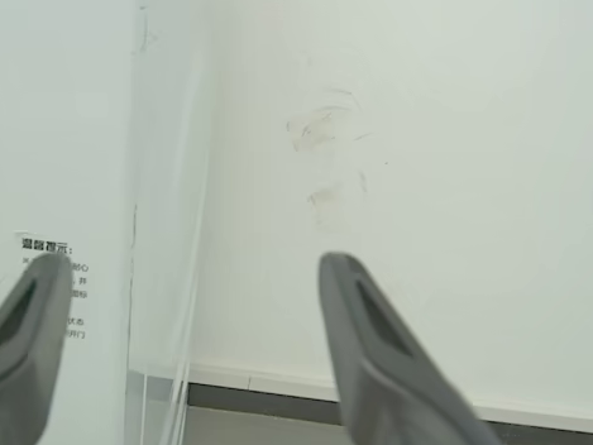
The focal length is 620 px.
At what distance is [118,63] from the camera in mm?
233

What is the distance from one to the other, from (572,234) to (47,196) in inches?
33.34

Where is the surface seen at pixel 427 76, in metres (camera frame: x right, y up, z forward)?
(0.169, 0.193, 0.869)

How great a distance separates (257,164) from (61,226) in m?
0.651

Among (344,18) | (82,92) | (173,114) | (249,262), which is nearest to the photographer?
(82,92)

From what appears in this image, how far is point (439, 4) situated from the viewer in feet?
2.753

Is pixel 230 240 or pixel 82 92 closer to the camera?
pixel 82 92

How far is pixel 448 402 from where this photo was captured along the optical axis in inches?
3.27

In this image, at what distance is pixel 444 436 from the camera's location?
0.079 m

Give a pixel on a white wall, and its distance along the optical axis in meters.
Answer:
[493,39], 0.857 meters

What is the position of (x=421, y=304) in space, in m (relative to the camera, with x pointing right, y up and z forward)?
(0.181, -0.121, 0.967)

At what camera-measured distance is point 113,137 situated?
0.242 metres

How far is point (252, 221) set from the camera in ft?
3.036

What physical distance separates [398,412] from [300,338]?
91.7cm

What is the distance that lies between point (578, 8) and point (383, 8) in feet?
0.786

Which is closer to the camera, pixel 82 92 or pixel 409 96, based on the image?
pixel 82 92

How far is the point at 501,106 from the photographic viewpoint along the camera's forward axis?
0.884 meters

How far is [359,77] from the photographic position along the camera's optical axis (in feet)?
2.836
